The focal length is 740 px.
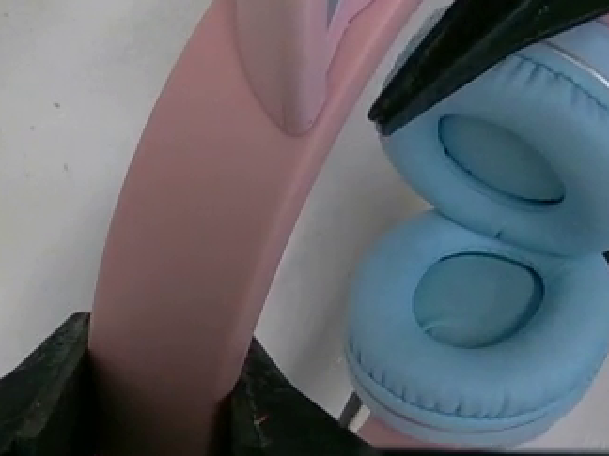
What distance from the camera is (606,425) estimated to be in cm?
46.9

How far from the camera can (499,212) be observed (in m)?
0.230

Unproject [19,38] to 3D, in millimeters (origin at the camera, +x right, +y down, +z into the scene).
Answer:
(-141, -95, 353)

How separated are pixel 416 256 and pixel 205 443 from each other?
141 millimetres

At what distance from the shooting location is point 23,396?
0.316 feet

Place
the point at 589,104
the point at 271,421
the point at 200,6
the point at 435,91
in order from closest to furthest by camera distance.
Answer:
1. the point at 271,421
2. the point at 435,91
3. the point at 589,104
4. the point at 200,6

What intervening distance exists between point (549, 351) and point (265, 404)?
0.149m

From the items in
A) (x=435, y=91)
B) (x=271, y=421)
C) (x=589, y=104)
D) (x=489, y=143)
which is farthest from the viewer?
(x=489, y=143)

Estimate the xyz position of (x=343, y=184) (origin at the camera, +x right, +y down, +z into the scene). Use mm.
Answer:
(20, -24, 421)

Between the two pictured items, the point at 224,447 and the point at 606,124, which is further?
the point at 606,124

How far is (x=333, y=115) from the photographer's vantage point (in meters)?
0.105

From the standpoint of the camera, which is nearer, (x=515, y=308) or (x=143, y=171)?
(x=143, y=171)

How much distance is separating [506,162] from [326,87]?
0.124 meters

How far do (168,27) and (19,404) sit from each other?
0.328 meters

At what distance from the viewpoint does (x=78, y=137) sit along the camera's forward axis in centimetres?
35.7

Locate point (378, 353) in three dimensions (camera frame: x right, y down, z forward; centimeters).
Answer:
(2.2, 3.8, 22.8)

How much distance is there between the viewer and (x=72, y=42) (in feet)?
1.199

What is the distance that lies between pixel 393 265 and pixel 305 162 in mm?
140

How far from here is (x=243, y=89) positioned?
0.344 ft

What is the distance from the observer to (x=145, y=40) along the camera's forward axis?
1.261 feet

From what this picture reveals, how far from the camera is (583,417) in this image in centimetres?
46.1

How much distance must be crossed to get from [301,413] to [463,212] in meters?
0.151

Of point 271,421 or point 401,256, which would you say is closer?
point 271,421
